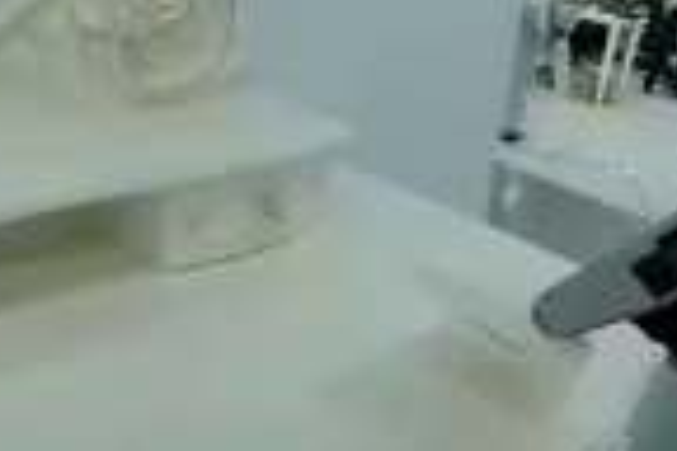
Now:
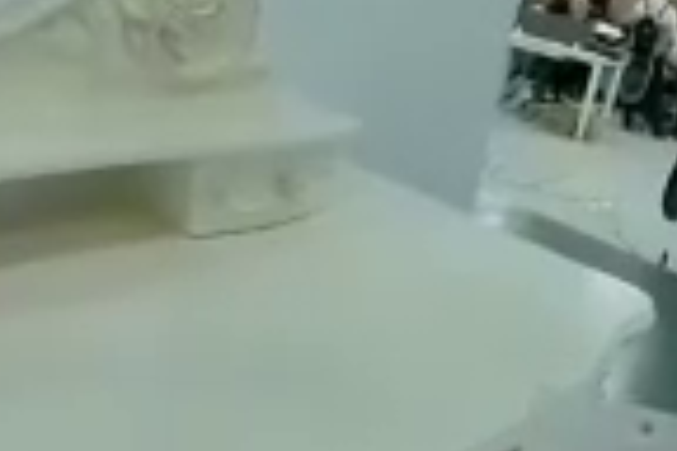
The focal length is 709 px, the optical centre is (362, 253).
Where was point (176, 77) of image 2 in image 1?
[144, 90]
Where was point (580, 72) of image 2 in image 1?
[598, 34]
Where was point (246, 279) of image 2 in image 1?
[228, 320]
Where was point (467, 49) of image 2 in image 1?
[473, 32]
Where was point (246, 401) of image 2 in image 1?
out of view
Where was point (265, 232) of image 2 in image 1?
[248, 259]
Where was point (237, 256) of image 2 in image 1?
[219, 290]
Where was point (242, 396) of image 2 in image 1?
out of view
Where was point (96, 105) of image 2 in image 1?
[58, 130]
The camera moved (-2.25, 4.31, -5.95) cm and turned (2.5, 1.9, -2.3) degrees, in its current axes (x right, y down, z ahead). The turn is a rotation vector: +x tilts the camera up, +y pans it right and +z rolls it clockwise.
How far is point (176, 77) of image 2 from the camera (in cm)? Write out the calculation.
Match in image 1: (144, 90)
Lens distortion: too large to triangulate
Depth by eye ≈ 63.4 cm
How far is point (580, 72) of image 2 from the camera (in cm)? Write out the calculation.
Match in image 1: (598, 34)
Lens distortion: too large to triangulate
Depth by eye ≈ 542.8 cm
